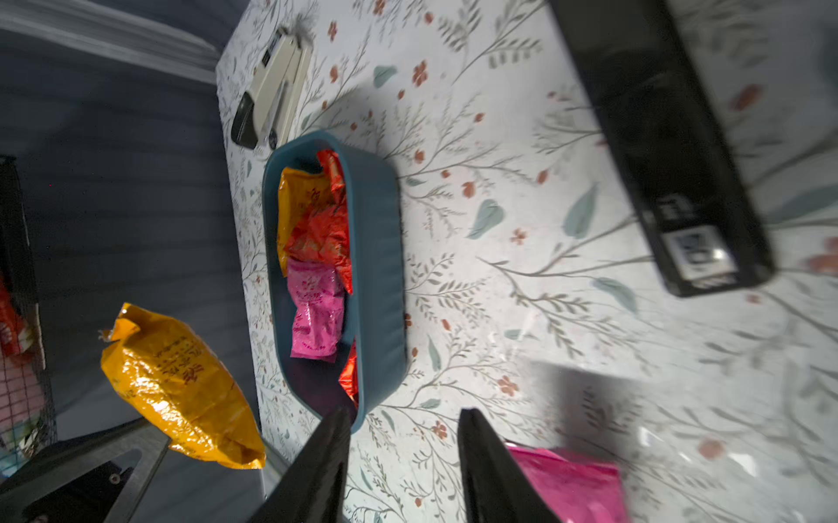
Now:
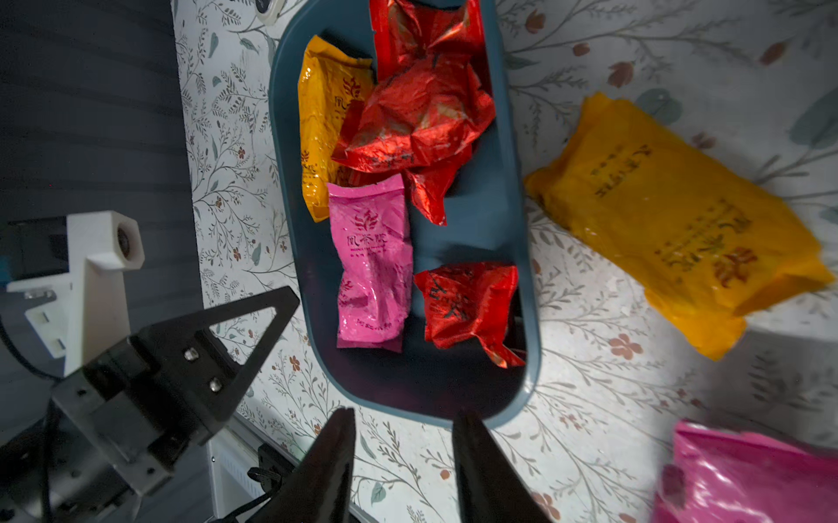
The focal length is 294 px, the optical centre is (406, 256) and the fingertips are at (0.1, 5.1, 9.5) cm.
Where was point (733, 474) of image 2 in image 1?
[534, 480]
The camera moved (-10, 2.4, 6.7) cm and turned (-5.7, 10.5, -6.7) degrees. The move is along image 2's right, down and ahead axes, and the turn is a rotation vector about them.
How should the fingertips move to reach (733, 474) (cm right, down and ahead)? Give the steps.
Match in image 1: (534, 480)
Lens distortion: small
With the camera's turn undone = (534, 480) rotated by (5.7, -10.5, 6.7) degrees = (446, 436)
Shift in x = 446 - 733 = -287 px
Pixels from centre = 446 - 406 = 40 px
Depth = (focal length × move right - pixels from centre × move ahead) / shift = (294 × (-10) - 40 × 6.7) / (-287) = (-2940 - 268) / (-287) = -3208 / (-287) = 11.2 cm
Right of the camera ≈ 12.5 cm
Down from the camera ≈ 7.8 cm
From the fingertips = (right, down, depth) - fingertips = (12.5, 7.8, 11.2) - (0.1, 5.1, 9.5) = (12.4, 2.7, 1.7) cm
Would closing now pinch that exact spot? no
